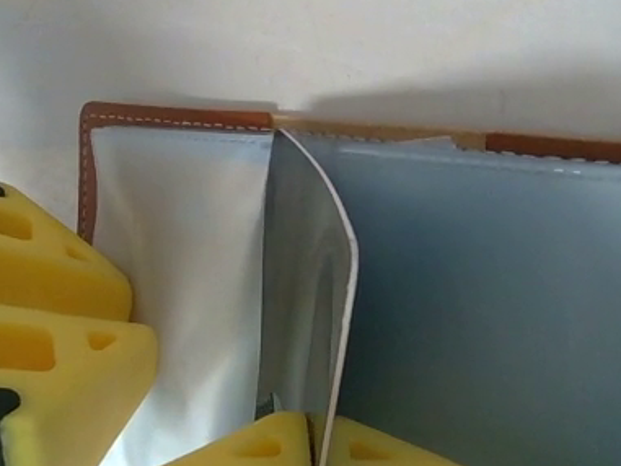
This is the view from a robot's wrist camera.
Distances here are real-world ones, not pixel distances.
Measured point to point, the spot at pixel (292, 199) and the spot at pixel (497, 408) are 1.7 inches apart.
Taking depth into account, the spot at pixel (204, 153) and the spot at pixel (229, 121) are 0.4 inches apart.
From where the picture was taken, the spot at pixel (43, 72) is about 6.6 inches away.
